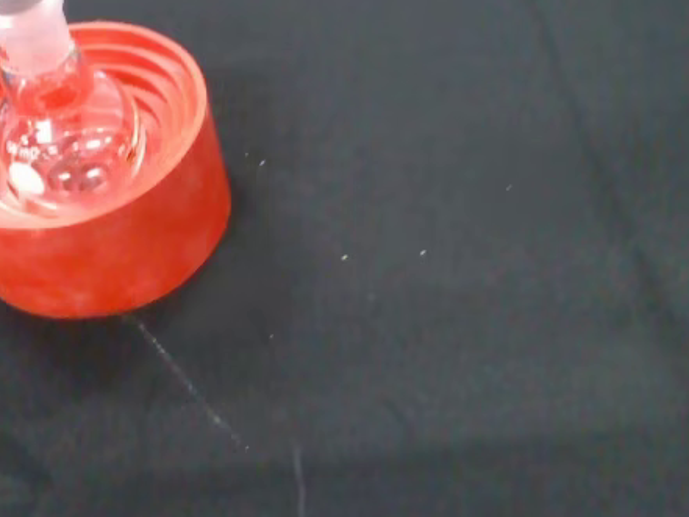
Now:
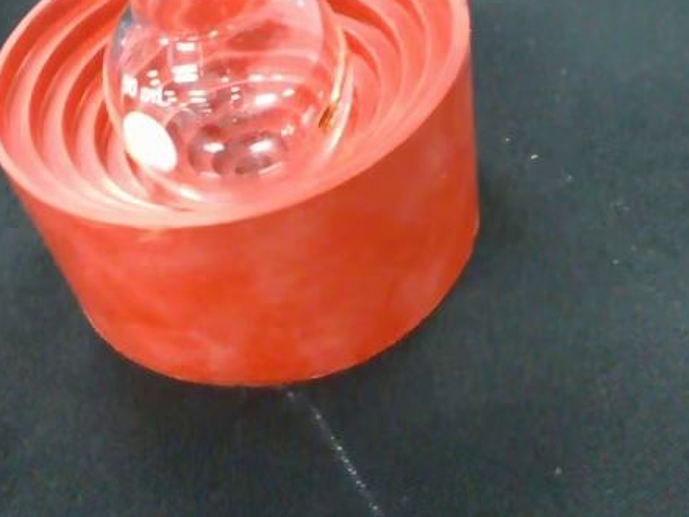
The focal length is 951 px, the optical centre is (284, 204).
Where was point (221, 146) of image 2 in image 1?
[68, 175]
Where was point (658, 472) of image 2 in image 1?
[322, 330]
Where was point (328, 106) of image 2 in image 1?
[131, 148]
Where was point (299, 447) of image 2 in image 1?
[132, 345]
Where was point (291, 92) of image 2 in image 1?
[109, 140]
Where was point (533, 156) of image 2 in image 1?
[261, 163]
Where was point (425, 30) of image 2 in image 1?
[184, 100]
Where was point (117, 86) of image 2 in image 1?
[4, 147]
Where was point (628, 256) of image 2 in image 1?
[312, 218]
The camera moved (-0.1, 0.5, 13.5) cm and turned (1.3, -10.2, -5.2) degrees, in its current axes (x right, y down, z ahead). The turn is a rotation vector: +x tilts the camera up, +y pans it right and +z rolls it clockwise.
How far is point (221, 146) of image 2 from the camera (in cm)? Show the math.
Match in image 1: (68, 175)
Lens distortion: small
Corrected for the turn = (68, 175) rotated by (-1.3, 10.2, 5.2) degrees = (243, 186)
Parallax in y = 186 - 146 = 40 px
Pixels from centre = 186 - 204 = -18 px
Depth = (focal length * move down - pixels from centre * move ahead) / parallax = (951 * 0.5 - (-18) * 13.5) / 40 = (475.5 - (-243)) / 40 = 718.5 / 40 = 18.0 cm
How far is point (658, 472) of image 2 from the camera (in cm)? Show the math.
Match in image 1: (322, 330)
Lens distortion: small
Corrected for the turn = (322, 330) rotated by (-1.3, 10.2, 5.2) degrees = (482, 366)
Parallax in x = 482 - 658 = -176 px
Pixels from centre = 482 - 284 = 198 px
Depth = (focal length * move right - pixels from centre * move ahead) / parallax = (951 * (-0.1) - 198 * 13.5) / (-176) = (-95.1 - 2673) / (-176) = -2768.1 / (-176) = 15.7 cm
